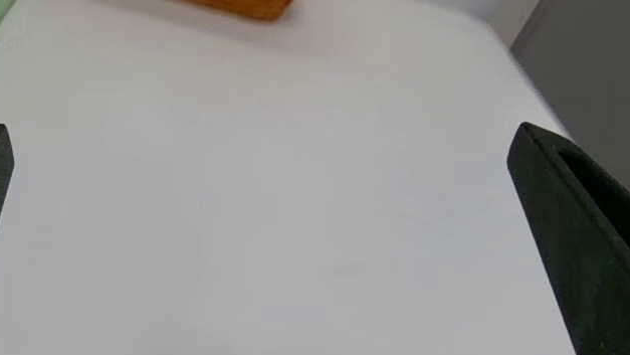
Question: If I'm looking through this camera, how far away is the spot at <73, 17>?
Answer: 382 millimeters.

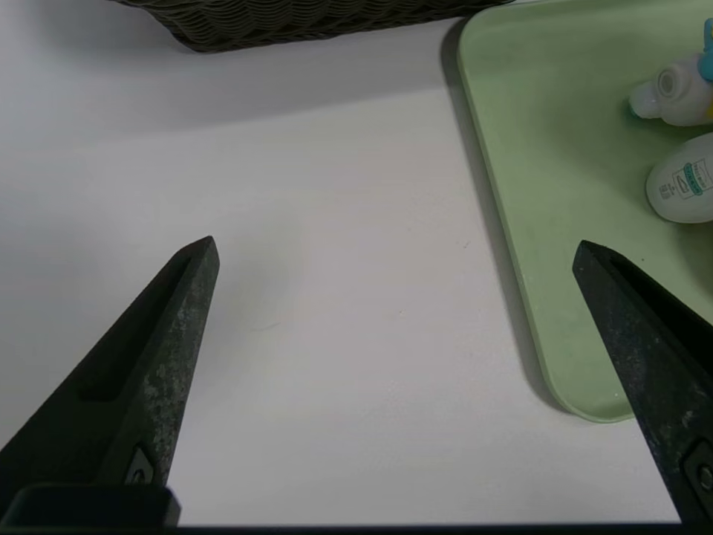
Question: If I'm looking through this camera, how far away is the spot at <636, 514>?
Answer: 272 millimeters.

